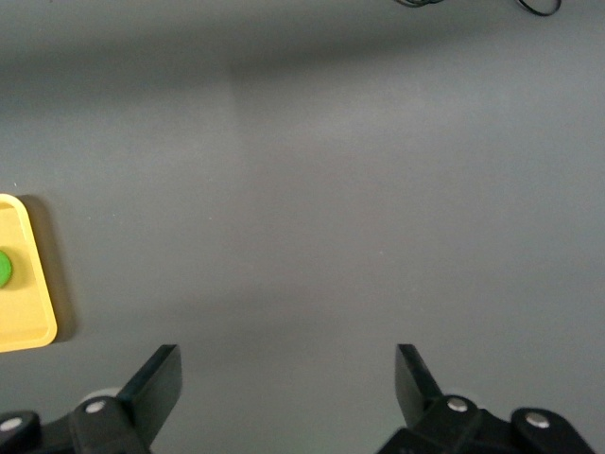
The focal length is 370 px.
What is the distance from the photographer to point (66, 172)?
607 mm

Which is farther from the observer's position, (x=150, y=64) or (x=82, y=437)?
(x=150, y=64)

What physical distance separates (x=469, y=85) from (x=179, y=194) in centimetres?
49.9

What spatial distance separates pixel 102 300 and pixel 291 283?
0.336 metres

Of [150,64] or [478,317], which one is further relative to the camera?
[478,317]

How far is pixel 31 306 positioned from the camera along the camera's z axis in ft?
2.114

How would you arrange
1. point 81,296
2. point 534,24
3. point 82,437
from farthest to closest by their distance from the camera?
1. point 81,296
2. point 534,24
3. point 82,437

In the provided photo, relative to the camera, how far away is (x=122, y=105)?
23.17 inches

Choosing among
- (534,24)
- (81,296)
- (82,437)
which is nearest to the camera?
(82,437)

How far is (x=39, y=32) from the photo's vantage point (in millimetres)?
574

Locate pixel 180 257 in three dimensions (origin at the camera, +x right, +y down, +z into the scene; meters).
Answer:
(-0.214, 0.050, 0.626)

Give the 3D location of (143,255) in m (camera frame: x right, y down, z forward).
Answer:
(-0.278, 0.047, 0.627)

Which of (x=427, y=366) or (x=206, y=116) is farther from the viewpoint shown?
(x=427, y=366)

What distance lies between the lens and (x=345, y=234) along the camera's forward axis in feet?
2.012

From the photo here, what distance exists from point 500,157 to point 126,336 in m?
0.710

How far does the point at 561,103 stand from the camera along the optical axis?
573 mm

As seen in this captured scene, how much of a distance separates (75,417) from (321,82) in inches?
22.01

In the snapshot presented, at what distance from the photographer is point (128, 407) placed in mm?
115

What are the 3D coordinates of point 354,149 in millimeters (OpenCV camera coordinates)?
(79, -127, 591)

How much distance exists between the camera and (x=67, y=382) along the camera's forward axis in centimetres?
66.8

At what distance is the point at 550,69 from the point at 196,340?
28.96 inches

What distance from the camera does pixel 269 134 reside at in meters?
0.591

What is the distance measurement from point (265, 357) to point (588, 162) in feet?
2.073
